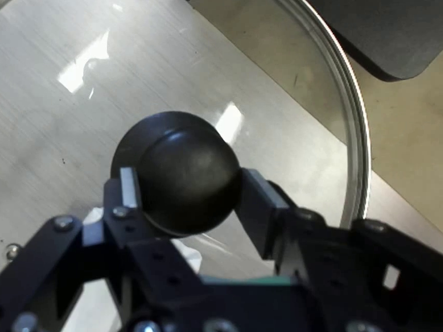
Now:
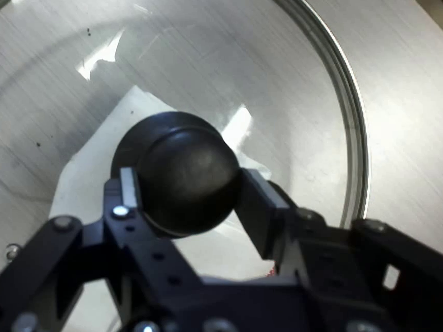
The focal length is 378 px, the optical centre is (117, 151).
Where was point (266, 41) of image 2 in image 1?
hidden
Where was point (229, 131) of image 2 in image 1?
hidden
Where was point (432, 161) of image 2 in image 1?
hidden
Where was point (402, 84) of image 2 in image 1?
[306, 180]
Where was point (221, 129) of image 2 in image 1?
hidden
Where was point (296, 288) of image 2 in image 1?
on the gripper
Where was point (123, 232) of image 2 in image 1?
on the gripper
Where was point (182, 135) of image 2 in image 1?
moved
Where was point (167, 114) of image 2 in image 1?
moved
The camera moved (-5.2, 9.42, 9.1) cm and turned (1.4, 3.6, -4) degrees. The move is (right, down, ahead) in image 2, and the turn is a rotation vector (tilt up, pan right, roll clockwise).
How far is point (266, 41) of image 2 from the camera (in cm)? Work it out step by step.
In image 1: hidden, so can't triangulate
Estimated depth ~ 26.2 cm
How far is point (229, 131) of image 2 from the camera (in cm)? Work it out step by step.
In image 1: hidden, so can't triangulate
Estimated depth ~ 26.2 cm
